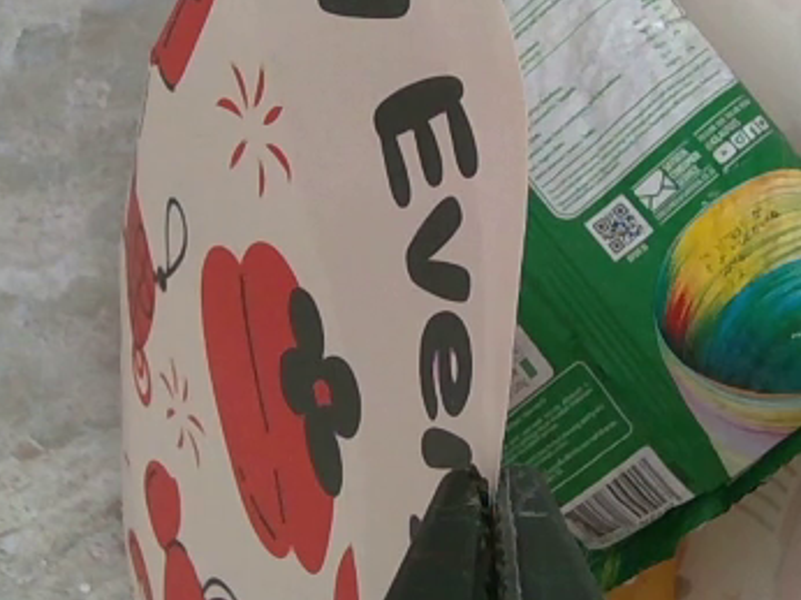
Are the fingertips left or right of the green packet seen at (x=709, y=313) from this viewpoint?
=> Left
After the gripper moves 140 mm in its pointing direction, are the fingertips beyond the point level with the green packet seen at (x=709, y=313)? (yes/no)
=> Yes
